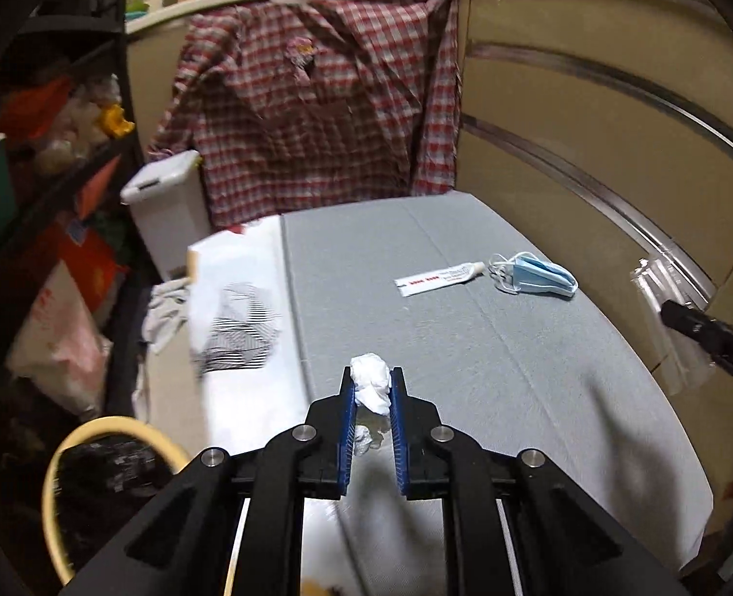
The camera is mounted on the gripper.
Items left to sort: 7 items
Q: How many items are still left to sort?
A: 7 items
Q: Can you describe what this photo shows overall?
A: A black gripper holds something white and crumpled over a grey surface, where a white tube with red markings and a blue face mask are lying. A red plaid cloth hangs at the back, and a bin with a yellow rim and cluttered dark shelves are on the left. Part of another dark device with something clear and shiny shows at the right edge.
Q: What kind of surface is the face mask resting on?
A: It is resting on a flat grey tabletop.
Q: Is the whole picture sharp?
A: No, parts of it look blurry, especially towards the left side.
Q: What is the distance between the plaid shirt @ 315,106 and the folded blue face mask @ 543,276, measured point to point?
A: 72.0 cm
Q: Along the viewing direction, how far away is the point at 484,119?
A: 48.4 cm
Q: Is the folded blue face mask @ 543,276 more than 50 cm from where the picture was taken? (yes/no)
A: No
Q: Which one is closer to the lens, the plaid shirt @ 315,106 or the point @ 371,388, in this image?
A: The point @ 371,388
